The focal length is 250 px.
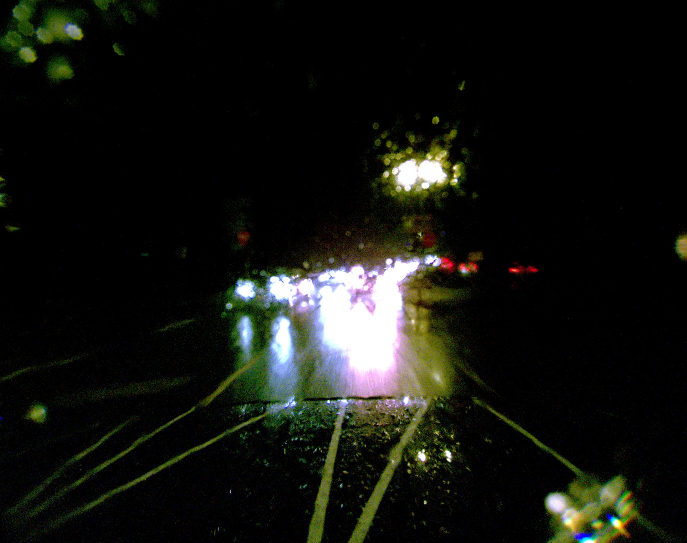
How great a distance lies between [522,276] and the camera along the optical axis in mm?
19028

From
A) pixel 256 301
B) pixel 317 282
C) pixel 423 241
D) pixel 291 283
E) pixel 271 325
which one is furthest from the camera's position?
pixel 317 282

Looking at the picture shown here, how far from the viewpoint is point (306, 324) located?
24.7 ft

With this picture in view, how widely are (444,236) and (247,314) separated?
982 cm

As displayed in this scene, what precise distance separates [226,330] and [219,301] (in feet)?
23.1

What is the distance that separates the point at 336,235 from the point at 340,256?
194 inches

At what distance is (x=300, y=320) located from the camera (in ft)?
26.0

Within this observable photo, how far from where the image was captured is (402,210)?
42.6 feet

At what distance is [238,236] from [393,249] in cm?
860

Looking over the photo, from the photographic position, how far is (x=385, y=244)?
13.4 m

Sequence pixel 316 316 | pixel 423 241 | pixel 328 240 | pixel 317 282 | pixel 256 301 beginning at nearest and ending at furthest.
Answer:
1. pixel 316 316
2. pixel 256 301
3. pixel 423 241
4. pixel 317 282
5. pixel 328 240

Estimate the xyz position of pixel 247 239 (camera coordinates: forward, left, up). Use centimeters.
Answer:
(1413, 540, 183)

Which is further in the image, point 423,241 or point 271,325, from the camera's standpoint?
point 423,241

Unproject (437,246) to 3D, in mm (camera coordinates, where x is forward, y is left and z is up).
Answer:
(12706, -4763, 1254)

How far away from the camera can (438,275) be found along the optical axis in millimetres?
9529

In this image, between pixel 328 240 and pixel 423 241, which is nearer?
pixel 423 241

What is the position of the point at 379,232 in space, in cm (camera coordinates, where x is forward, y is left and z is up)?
(1347, -196, 208)

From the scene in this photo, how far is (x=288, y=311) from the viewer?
377 inches

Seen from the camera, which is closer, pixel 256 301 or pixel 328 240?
pixel 256 301

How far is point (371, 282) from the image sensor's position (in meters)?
13.4

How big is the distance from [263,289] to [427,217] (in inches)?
349

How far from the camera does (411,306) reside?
1005 cm

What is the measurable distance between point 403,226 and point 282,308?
7630 millimetres
